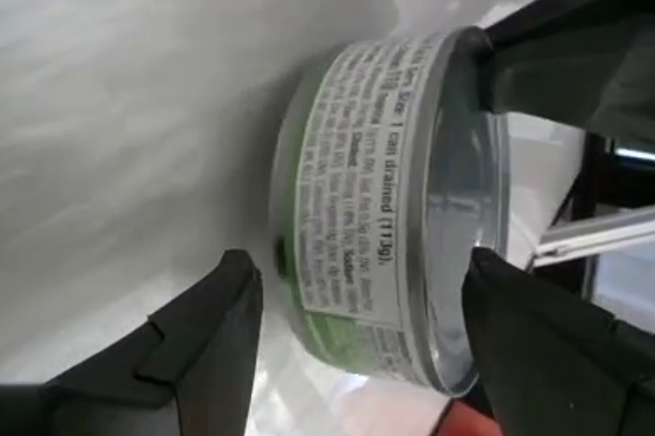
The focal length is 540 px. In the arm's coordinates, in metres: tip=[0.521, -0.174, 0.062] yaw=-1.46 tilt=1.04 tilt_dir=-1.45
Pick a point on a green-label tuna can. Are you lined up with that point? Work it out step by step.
Green-label tuna can: at (392, 160)
Where the gripper would land if lowered vertically: (359, 279)
Error right in the picture ≈ 0.009 m
Error up in the picture ≈ 0.023 m
Picture right, in the arm's axes = (cos(yaw), sin(yaw)) = (cos(-1.46), sin(-1.46)) = (0.111, -0.994)
Picture up, in the arm's axes = (-sin(yaw), cos(yaw)) = (0.994, 0.111)
Move = error right · picture right + error up · picture up = 0.009 · (0.111, -0.994) + 0.023 · (0.994, 0.111) = (0.024, -0.006) m
Goal = tip + move = (0.521, -0.174) + (0.024, -0.006) = (0.545, -0.180) m
Length of the move = √(0.024² + (-0.006)²) = 0.025 m
Lined up (within 0.02 m)? 0.025 ≥ 0.02, so no
